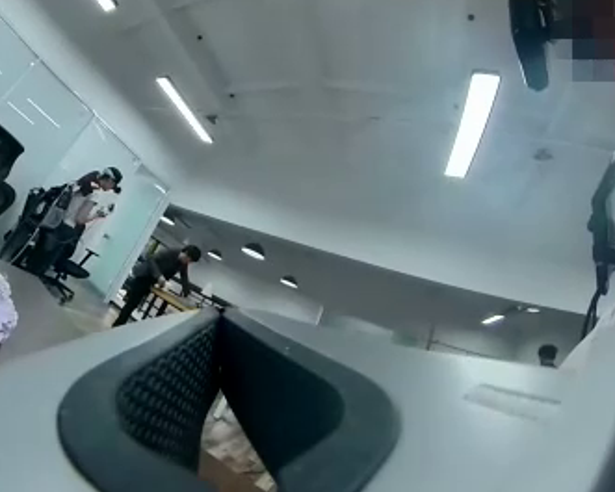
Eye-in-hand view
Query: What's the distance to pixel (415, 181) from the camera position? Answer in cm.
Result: 405.1
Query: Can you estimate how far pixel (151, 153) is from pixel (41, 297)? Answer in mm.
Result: 4186
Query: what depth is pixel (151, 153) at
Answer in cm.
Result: 404.4
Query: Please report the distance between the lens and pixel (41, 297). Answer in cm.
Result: 67.7
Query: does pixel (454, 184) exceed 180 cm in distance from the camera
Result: Yes
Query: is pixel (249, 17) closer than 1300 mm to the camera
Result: No
